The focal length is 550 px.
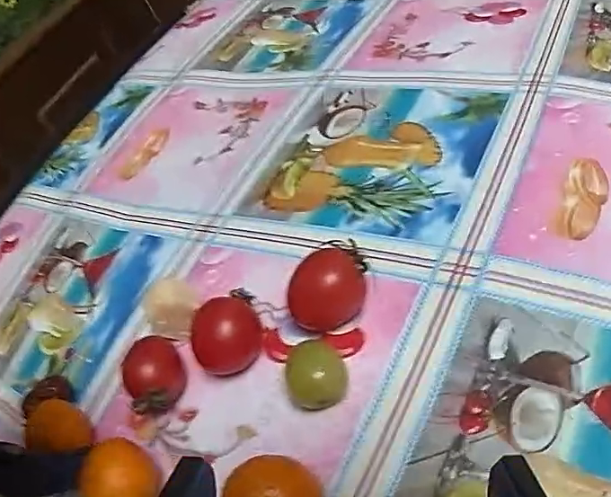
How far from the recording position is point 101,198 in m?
0.366

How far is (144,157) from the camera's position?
15.00 inches

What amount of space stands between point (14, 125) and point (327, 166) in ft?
3.336

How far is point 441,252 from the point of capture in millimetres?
229

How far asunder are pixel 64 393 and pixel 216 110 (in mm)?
228

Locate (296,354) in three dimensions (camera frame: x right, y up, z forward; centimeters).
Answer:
(-0.3, -3.9, 20.0)

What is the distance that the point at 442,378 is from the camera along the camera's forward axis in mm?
191

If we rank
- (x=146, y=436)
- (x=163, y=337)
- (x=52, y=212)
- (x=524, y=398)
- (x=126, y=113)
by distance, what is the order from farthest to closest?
(x=126, y=113) → (x=52, y=212) → (x=163, y=337) → (x=146, y=436) → (x=524, y=398)

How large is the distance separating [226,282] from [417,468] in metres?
0.134

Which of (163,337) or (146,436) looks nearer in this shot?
(146,436)

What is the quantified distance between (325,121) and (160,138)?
0.132 metres

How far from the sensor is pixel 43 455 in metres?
0.190

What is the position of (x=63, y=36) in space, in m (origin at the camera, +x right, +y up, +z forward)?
(-0.556, 0.501, 1.123)

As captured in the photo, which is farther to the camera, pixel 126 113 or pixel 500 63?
pixel 126 113

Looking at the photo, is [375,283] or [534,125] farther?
[534,125]

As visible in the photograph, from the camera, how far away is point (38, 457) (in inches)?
7.39

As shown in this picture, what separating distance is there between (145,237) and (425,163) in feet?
0.544

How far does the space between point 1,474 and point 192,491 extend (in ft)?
0.411

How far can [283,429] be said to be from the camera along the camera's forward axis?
0.664 ft

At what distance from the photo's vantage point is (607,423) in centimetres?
15.7

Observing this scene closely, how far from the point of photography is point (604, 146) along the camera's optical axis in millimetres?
238

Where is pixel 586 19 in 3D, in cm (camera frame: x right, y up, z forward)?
(18.4, 16.3, 31.9)

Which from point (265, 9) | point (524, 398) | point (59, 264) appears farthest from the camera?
point (265, 9)
